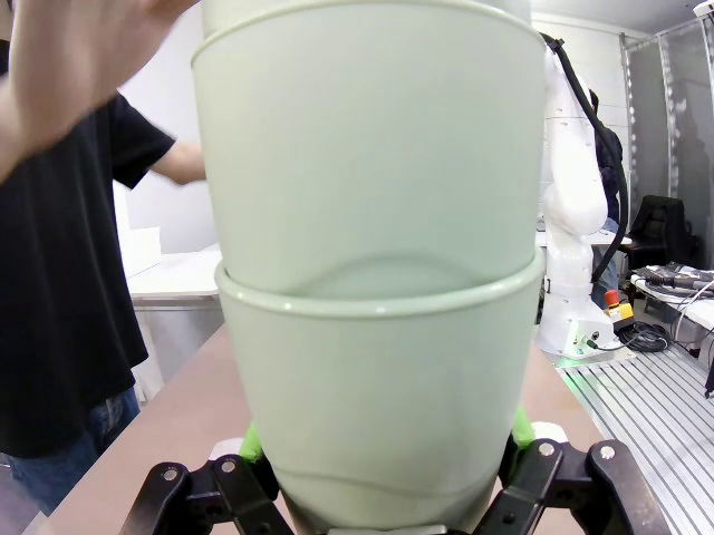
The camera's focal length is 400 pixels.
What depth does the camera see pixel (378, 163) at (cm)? Around 6.0 centimetres.
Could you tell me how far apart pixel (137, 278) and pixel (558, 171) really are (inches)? That's roughly 53.9 inches.
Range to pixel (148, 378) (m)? 2.002 metres.
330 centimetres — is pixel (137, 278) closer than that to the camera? yep
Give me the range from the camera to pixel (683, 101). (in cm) About 252.1 centimetres from the camera.
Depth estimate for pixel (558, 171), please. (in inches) 29.9 inches from the camera.
